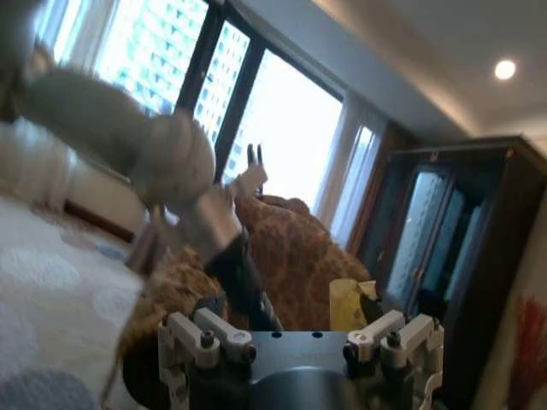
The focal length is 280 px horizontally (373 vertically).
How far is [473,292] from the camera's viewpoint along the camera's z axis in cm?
191.3

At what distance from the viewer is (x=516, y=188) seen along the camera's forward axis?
191.1 cm

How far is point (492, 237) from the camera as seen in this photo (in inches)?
74.87

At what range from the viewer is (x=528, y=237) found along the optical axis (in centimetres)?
197.3

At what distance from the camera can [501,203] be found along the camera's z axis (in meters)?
1.893

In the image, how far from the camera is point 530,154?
6.254 feet

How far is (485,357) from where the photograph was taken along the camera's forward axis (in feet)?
6.505

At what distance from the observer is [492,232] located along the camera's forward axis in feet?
6.229
